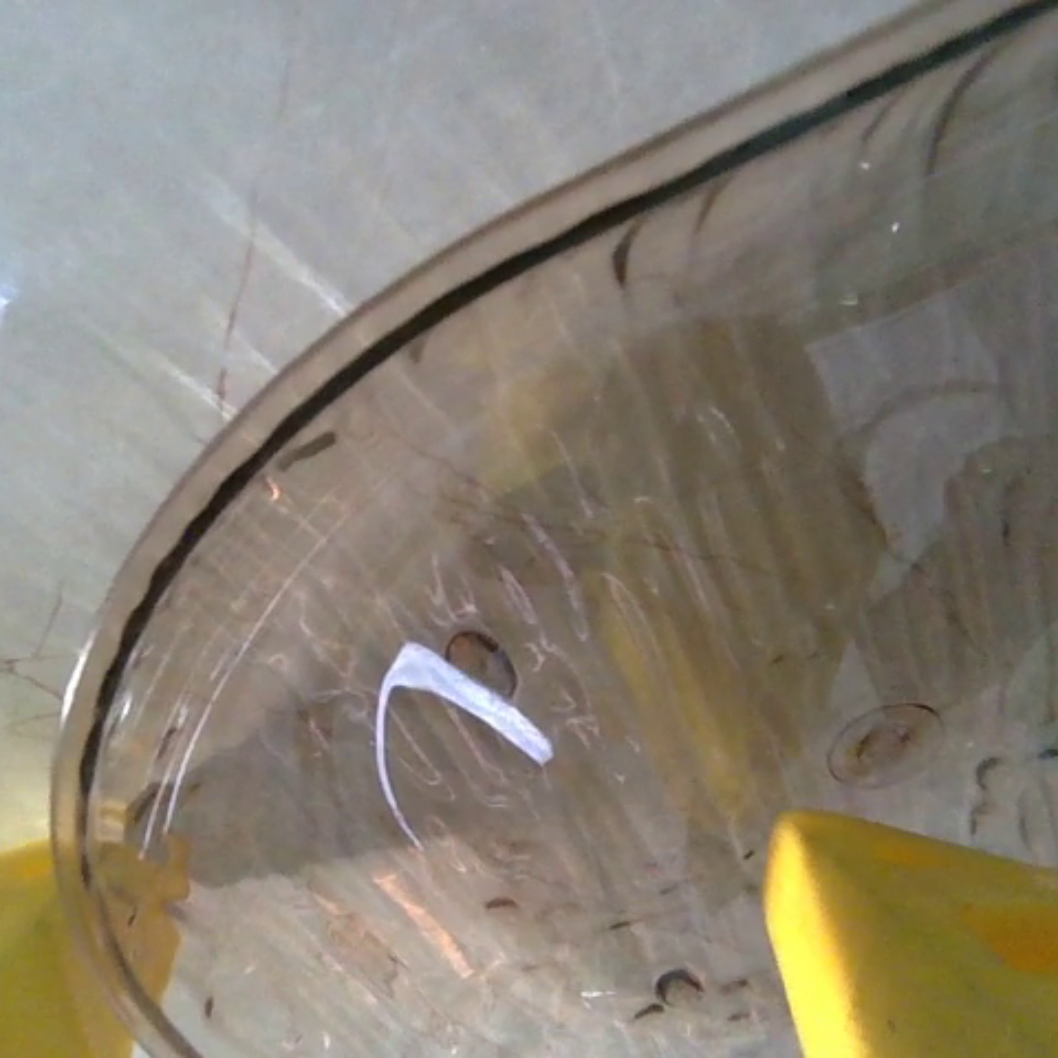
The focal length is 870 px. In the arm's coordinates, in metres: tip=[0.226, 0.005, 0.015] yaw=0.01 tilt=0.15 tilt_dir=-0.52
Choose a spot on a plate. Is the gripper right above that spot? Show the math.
Plate: pixel (688, 574)
Where the gripper would land: (460, 851)
Offset right in the image ≈ 0.020 m
Offset up in the image ≈ 0.035 m
Image right, in the arm's axes = (cos(yaw), sin(yaw)) = (cos(0.01), sin(0.01)) = (1.000, 0.010)
Image up, in the arm's axes = (-sin(yaw), cos(yaw)) = (-0.010, 1.000)
Move = offset right * image right + offset up * image up = 0.020 * (1.000, 0.010) + 0.035 * (-0.010, 1.000) = (0.020, 0.035) m
New position = tip + move = (0.226, 0.005) + (0.020, 0.035) = (0.246, 0.040) m
Distance to move = sqrt(0.020^2 + 0.035^2) = 0.040 m
Lined up (within 0.02 m)? 0.040 >= 0.02, so no
